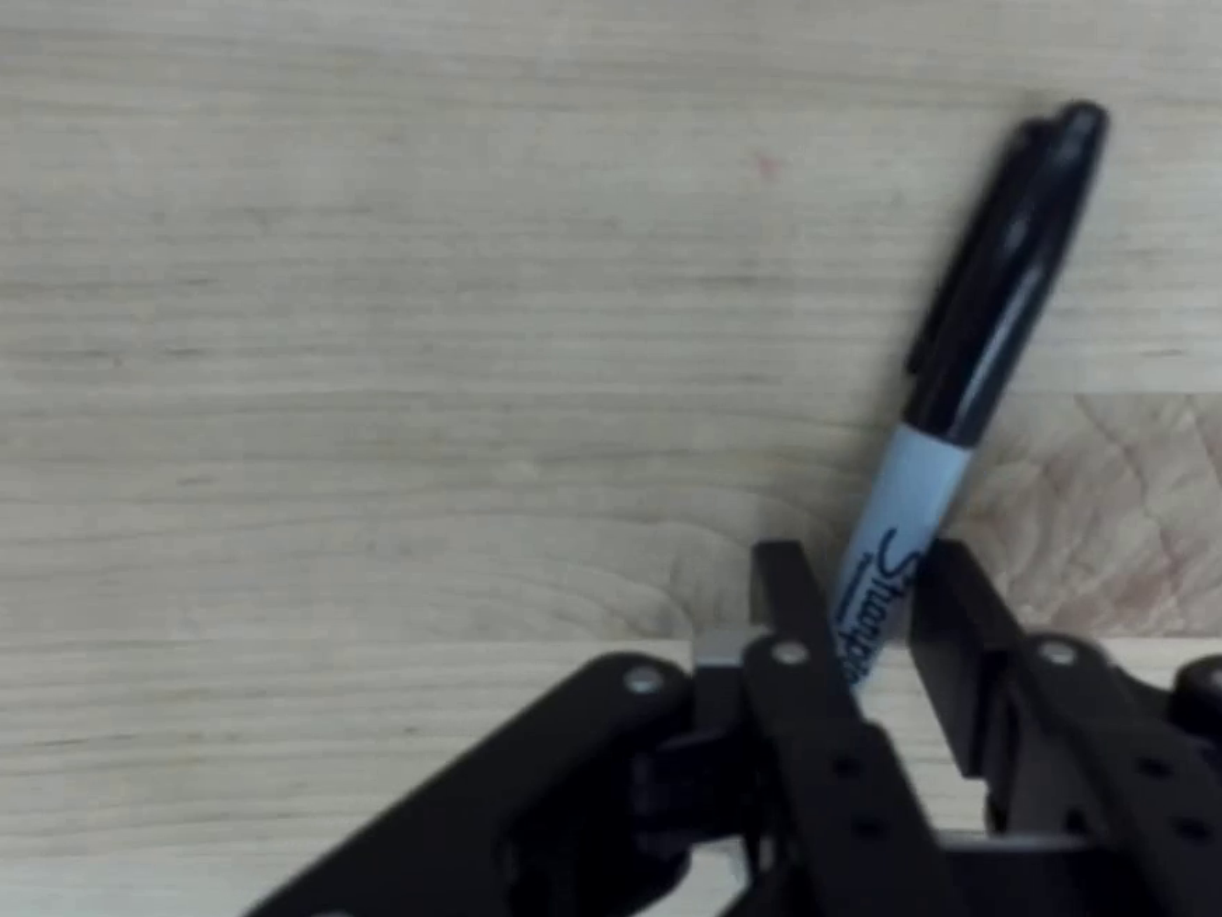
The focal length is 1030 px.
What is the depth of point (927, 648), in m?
0.16
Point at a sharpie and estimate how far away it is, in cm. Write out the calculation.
Location: (1009, 257)
Opposite edges: (906, 364), (995, 405)
Size in the image = sqrt((995 - 906)^2 + (405 - 364)^2) = 98 px
Actual size: about 1.5 cm
Depth = focal length * actual size / size in the image = 1030 * 1.5 / 98 = 15.8 cm
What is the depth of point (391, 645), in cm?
17.6
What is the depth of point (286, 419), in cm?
16.4
